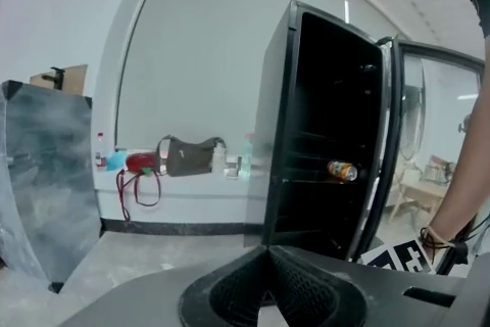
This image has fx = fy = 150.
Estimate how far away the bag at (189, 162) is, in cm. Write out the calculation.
Actual span: about 18.4 cm
Edges: (189, 175), (190, 143)
Span in pixels = sqrt((190 - 189)^2 + (175 - 143)^2) = 32 px
Depth = focal length * actual span / span in pixels = 150 * 18.4 / 32 = 86.2 cm
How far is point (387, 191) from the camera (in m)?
0.426
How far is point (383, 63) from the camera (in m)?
0.387
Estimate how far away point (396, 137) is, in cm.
38.5
